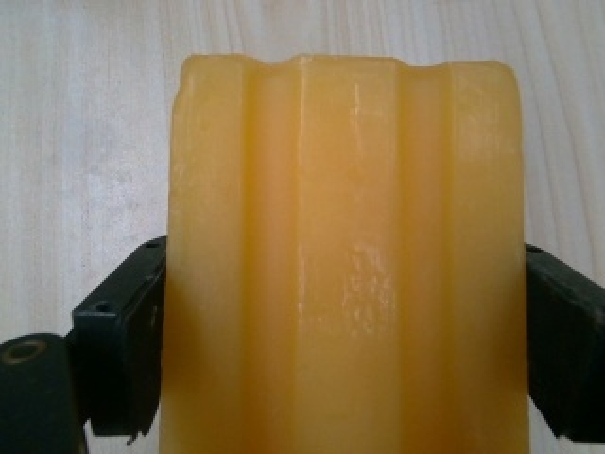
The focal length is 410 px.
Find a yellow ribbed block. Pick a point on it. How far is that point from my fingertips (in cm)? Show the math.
Where the fingertips would meet: pixel (326, 250), depth ≈ 11.2 cm
Yellow ribbed block: pixel (346, 256), depth ≈ 7.4 cm
Ahead = object depth - fingertip depth = 7.4 - 11.2 = -3.8 cm
Right of the fingertips ≈ 0.1 cm
Down from the fingertips ≈ -0.1 cm
Distance = √(ahead² + right² + down²) = √((-3.8)² + 0.1² + (-0.1)²) = 3.8 cm
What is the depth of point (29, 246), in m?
0.178
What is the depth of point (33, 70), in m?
0.188
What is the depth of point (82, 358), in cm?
6.4
